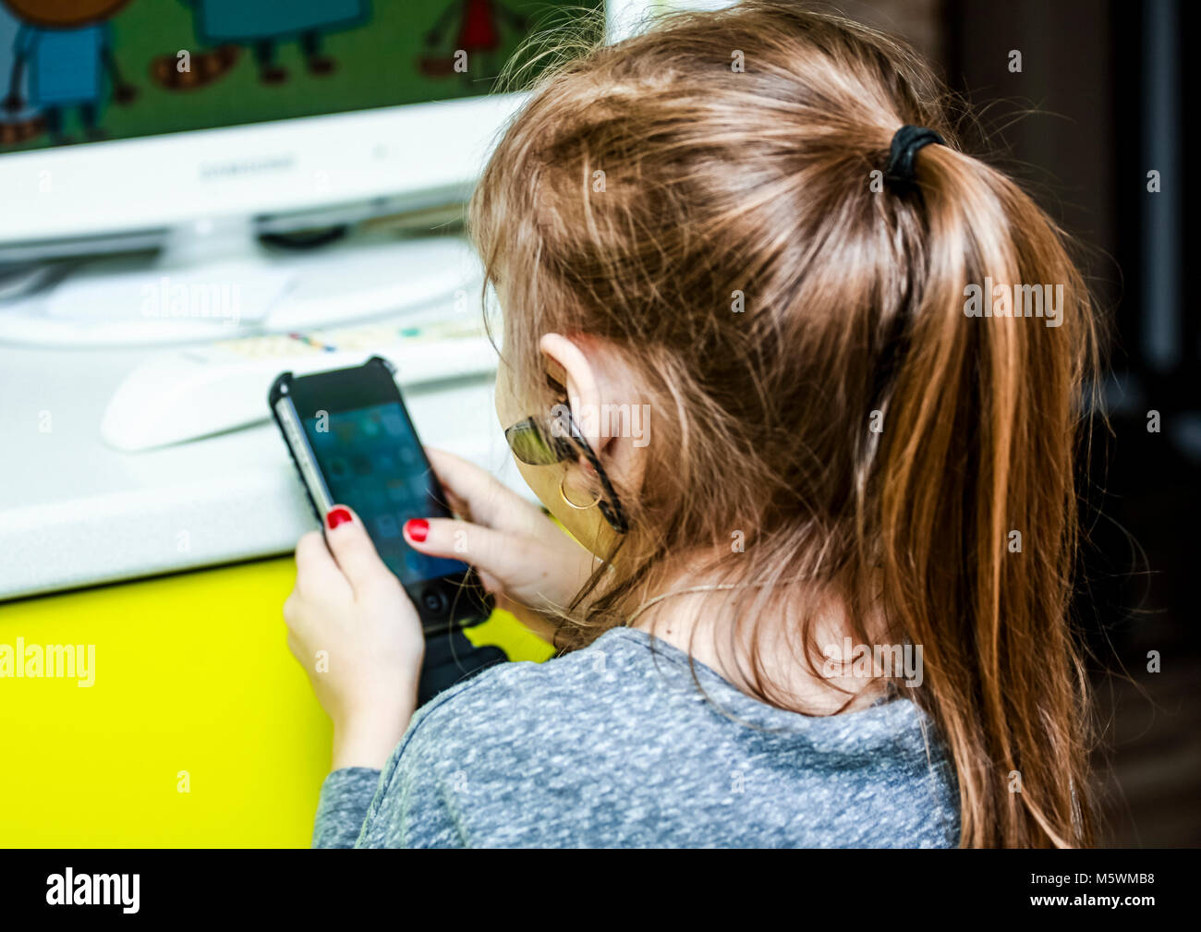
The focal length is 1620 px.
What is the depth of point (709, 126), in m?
0.559
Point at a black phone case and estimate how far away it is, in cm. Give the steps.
Position in the image: (430, 593)
Edges: (281, 372), (468, 627)
Apparent size = sqrt((468 - 281)^2 + (627 - 372)^2) = 316 px
Actual size: about 13.0 cm
Depth = focal length * actual size / apparent size = 1620 * 13.0 / 316 = 66.6 cm
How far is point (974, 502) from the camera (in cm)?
57.7
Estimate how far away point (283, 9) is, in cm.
83.1
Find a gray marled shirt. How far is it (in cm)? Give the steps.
Position in the image: (644, 763)
Edges: (327, 777), (952, 772)
Apparent size = sqrt((952 - 327)^2 + (777 - 772)^2) = 625 px
Actual size: about 21.3 cm
Depth = focal length * actual size / apparent size = 1620 * 21.3 / 625 = 55.2 cm
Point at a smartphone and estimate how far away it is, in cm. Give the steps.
Position in the image: (376, 477)
Edges: (311, 374), (467, 626)
Apparent size = sqrt((467 - 311)^2 + (626 - 374)^2) = 296 px
Actual size: about 12.2 cm
Depth = focal length * actual size / apparent size = 1620 * 12.2 / 296 = 66.8 cm
